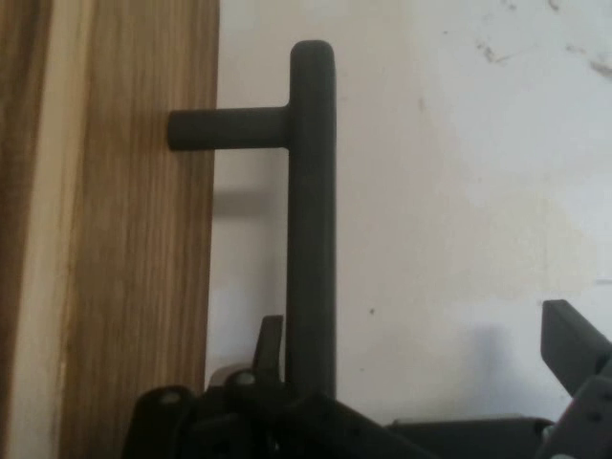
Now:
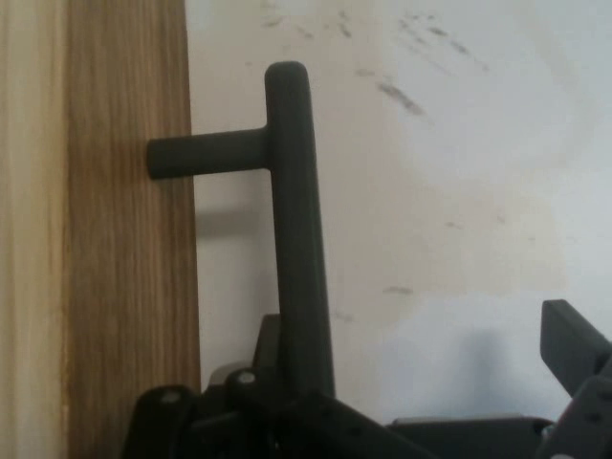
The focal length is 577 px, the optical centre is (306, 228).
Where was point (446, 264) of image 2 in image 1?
out of view
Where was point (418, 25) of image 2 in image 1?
out of view
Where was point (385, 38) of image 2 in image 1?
[600, 16]
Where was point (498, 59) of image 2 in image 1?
out of view
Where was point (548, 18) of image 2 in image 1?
out of view
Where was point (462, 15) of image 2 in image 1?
out of view
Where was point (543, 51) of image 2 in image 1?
out of view
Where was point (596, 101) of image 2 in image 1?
out of view
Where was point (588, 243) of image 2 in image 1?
out of view
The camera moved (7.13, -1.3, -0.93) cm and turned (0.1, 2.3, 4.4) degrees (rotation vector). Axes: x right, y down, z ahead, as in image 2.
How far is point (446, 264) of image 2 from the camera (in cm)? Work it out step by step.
In image 1: out of view, so can't triangulate
Estimated depth ≈ 23.9 cm
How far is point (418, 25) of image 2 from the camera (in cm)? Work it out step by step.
In image 1: out of view, so can't triangulate
Estimated depth ≈ 25.9 cm
